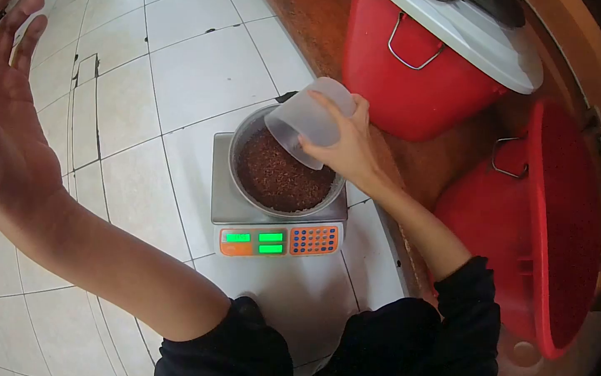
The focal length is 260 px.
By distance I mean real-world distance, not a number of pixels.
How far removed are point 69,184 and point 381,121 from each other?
1.029 meters

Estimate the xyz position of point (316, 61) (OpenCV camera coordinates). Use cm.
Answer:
(6.5, -39.5, 74.3)

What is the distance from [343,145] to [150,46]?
93.0 cm

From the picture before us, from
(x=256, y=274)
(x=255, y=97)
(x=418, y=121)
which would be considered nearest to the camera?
(x=418, y=121)

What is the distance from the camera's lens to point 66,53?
27.65 inches

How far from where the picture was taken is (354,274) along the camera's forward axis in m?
0.702

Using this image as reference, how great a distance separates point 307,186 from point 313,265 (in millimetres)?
230

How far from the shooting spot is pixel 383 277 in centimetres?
70.6

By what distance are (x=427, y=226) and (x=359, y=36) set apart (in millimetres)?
443

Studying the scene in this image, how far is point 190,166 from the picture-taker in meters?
0.696

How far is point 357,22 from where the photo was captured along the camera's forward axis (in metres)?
0.490

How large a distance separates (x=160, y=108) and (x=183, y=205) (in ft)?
1.125

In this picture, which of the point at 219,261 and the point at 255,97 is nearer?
the point at 219,261

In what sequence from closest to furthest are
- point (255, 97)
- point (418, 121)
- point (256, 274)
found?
1. point (418, 121)
2. point (256, 274)
3. point (255, 97)

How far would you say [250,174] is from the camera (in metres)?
0.533

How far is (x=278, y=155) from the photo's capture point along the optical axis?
55.1 cm

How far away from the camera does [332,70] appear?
2.404 ft

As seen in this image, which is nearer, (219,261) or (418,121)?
(418,121)

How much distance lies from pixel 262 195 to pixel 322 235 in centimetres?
20.6

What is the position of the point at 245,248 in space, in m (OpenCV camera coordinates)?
(-0.134, 0.153, 0.620)

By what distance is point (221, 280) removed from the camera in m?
0.647

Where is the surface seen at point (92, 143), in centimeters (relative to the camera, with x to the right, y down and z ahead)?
(-71.7, -15.6, 66.5)
